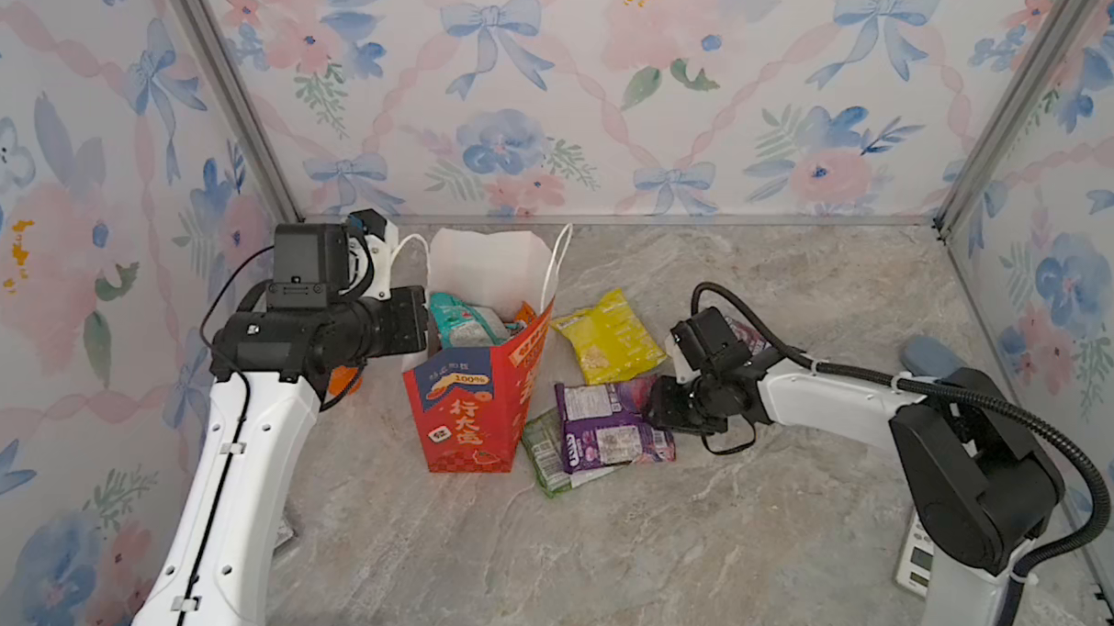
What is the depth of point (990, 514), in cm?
50.0
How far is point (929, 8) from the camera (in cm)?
96.7
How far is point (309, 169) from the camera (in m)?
1.185
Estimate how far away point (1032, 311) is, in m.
1.049
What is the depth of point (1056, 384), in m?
0.994
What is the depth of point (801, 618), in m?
0.817
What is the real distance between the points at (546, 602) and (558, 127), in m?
0.710
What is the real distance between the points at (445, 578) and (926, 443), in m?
0.594
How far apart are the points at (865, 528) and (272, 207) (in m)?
1.064
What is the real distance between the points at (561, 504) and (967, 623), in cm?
47.8
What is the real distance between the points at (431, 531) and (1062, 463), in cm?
89.1
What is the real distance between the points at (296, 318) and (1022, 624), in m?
0.880
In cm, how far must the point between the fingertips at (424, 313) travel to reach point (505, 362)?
10.9
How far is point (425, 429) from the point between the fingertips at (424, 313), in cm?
14.9
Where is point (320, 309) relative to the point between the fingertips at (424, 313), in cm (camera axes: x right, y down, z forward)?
-3.7, -1.0, -21.4
